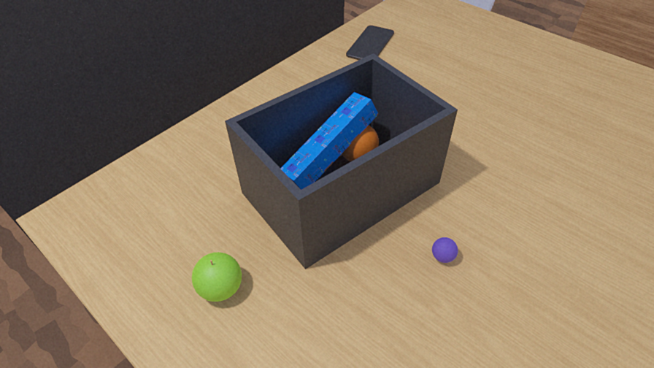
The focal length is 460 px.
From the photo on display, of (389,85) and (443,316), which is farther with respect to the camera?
(389,85)

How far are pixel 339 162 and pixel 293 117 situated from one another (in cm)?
14.7

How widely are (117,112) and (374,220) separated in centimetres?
76.5

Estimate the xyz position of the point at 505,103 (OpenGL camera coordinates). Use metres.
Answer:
(0.384, 0.174, -0.985)

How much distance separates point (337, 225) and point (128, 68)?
742 millimetres

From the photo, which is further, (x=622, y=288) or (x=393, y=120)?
(x=393, y=120)

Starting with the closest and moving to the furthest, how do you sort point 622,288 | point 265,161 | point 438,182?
1. point 265,161
2. point 622,288
3. point 438,182

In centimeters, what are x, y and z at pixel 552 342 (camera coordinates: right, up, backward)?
(31.3, -22.0, -63.4)

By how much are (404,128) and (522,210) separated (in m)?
0.249

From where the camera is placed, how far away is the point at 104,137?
45.93 inches

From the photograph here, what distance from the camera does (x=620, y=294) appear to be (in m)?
0.681

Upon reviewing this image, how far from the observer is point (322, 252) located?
71.9 cm

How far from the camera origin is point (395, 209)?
2.584 ft

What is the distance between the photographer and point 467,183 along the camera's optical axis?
833mm

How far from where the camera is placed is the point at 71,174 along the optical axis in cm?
114.9

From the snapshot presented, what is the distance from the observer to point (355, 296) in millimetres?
686

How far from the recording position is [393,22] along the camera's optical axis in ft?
4.005
